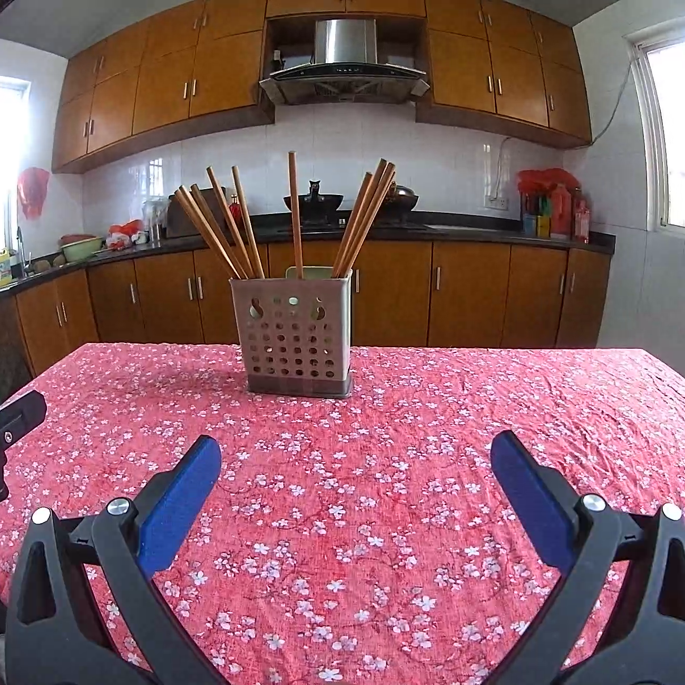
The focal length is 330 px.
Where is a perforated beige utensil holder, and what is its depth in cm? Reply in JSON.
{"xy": [294, 326], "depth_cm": 35.5}
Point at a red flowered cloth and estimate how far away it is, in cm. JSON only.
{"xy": [358, 543], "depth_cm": 19.8}
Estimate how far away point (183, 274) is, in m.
1.42
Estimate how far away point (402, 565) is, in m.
0.18
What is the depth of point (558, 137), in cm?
146.7
